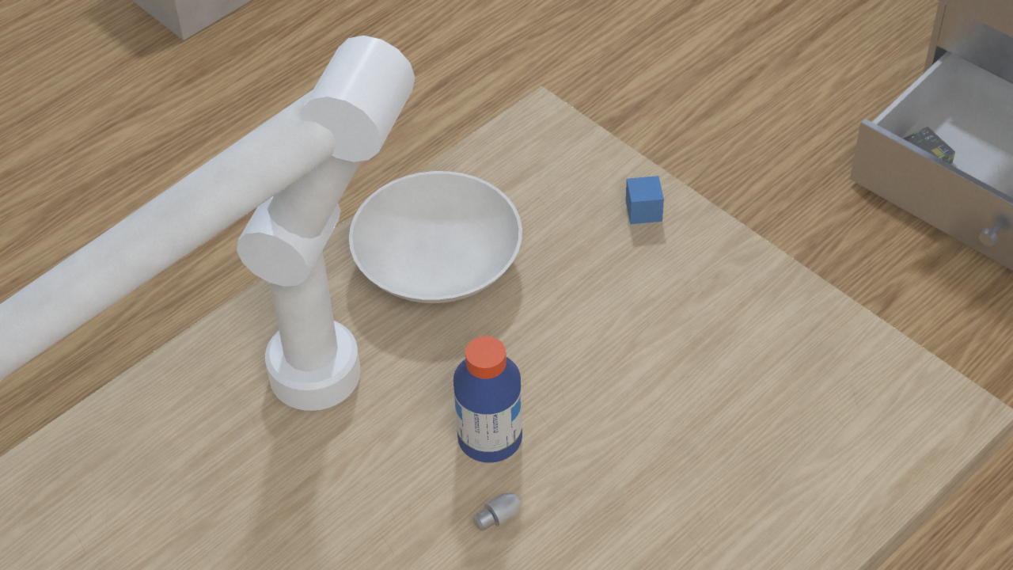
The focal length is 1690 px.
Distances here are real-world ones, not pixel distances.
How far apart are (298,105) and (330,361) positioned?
295 mm

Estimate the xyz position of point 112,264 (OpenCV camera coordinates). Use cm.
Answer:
(-26.2, -1.4, 112.7)

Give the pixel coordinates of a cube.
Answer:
[644, 199]

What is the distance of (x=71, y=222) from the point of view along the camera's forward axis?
268.7 cm

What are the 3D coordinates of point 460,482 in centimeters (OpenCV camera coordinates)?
(-3.5, 15.2, 130.4)

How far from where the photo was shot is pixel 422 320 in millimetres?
1410

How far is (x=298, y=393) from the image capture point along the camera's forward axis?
4.366ft

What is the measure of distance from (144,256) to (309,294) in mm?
172

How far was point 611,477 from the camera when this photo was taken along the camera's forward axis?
1304 millimetres

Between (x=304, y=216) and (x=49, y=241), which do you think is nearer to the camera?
(x=304, y=216)

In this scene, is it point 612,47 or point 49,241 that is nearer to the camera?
point 49,241

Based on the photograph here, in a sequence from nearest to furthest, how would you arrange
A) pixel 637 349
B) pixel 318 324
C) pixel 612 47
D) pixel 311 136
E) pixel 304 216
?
pixel 311 136
pixel 304 216
pixel 318 324
pixel 637 349
pixel 612 47

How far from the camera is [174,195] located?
44.09 inches

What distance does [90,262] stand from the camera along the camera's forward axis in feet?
3.710

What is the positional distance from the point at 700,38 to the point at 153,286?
1035 mm

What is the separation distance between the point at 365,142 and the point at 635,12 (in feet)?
6.425

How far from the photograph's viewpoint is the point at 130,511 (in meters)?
1.294

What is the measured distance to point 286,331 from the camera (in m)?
1.302

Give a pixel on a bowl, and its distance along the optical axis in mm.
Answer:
(435, 236), 1465 mm
